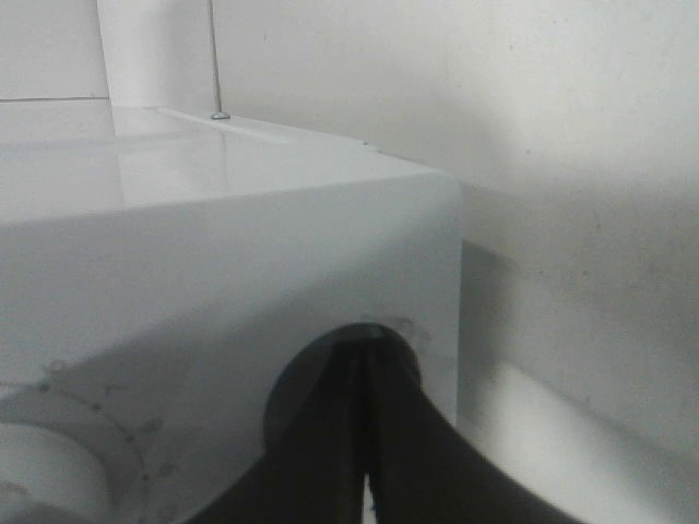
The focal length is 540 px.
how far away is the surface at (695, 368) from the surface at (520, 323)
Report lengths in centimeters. 3.9
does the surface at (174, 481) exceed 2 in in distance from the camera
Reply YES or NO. YES.
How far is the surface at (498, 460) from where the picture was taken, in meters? 0.136
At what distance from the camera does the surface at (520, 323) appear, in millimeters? 126
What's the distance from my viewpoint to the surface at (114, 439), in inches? 3.4
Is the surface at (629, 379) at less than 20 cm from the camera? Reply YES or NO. YES.
